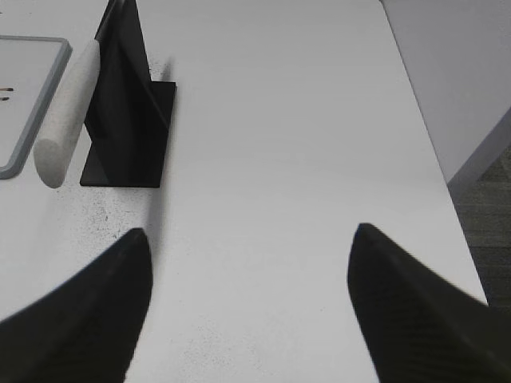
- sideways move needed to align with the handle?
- left by 11.8 cm
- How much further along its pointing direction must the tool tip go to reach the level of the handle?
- 13.8 cm
